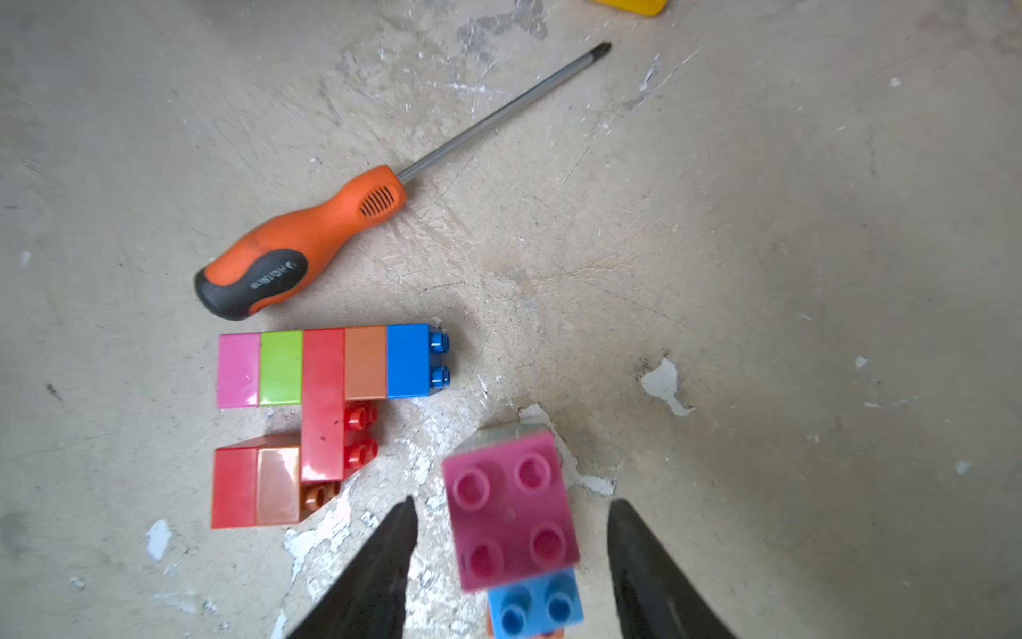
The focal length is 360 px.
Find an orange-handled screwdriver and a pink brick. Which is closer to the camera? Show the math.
Orange-handled screwdriver: at (278, 258), depth ~ 17.0 cm
Pink brick: at (512, 524), depth ~ 9.0 cm
Compare the depths: 9.0 < 17.0
Closer: pink brick
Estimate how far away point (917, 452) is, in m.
0.193
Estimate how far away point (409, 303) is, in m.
0.198
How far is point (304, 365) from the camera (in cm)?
16.3
